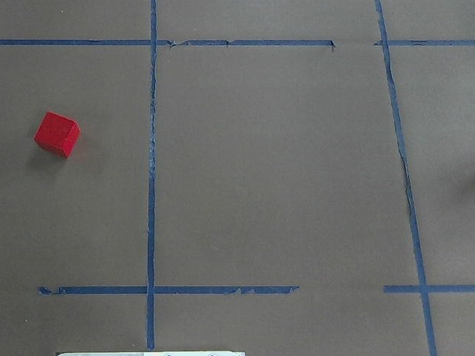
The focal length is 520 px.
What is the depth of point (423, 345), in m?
0.734
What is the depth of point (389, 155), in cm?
82.8
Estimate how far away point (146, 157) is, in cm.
82.4
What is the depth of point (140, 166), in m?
0.822
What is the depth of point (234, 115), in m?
0.851
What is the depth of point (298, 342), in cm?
73.3
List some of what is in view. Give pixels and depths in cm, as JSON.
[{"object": "red block", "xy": [57, 133], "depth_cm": 78.6}]
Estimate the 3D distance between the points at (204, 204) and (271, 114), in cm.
18.6
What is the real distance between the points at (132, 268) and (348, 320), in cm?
31.6
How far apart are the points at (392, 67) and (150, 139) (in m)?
0.429
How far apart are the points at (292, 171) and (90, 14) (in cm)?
43.2
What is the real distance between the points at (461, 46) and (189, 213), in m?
0.549
